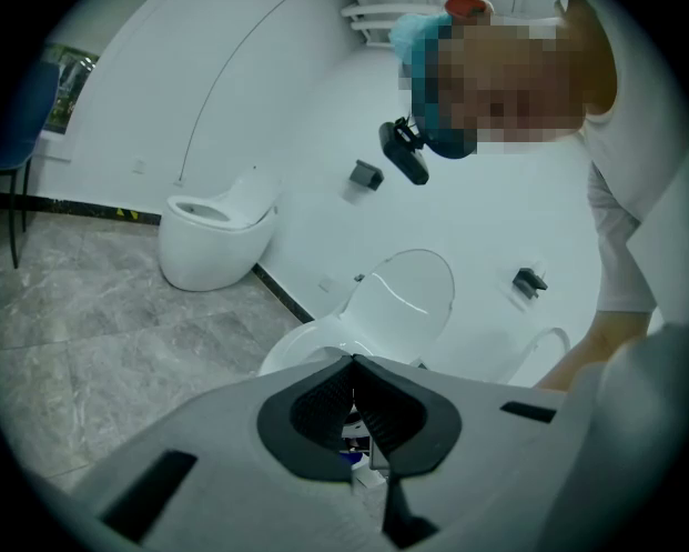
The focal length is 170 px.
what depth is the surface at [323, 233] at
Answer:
1.078 m or so.
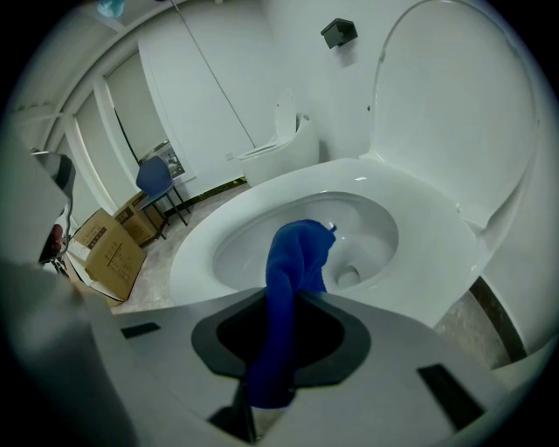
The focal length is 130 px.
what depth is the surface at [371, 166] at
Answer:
0.244 m or so.
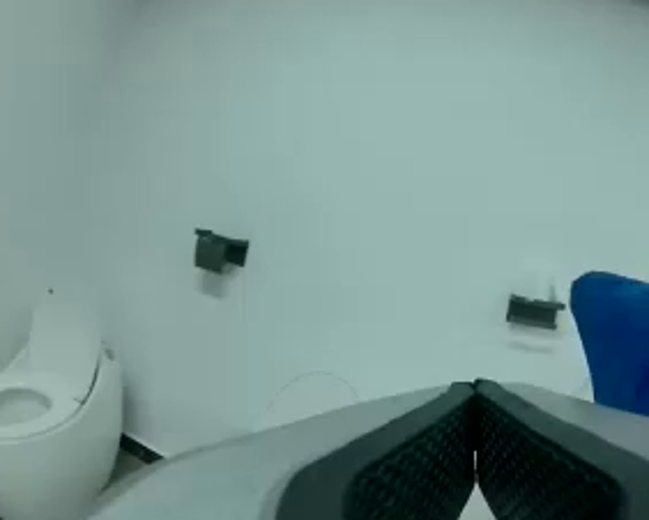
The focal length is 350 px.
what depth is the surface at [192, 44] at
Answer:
1.527 m or so.
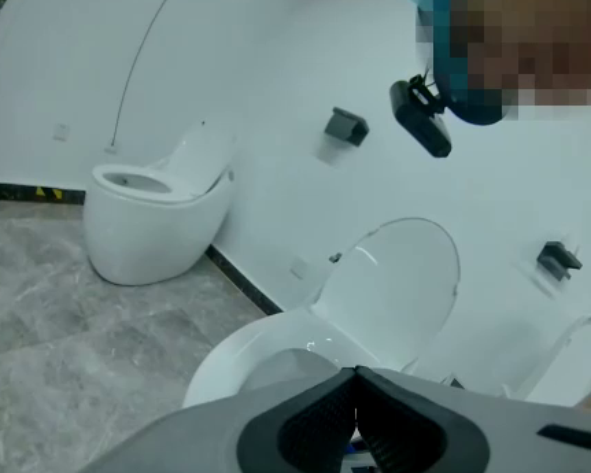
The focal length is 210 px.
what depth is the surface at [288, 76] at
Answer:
1.177 m or so.
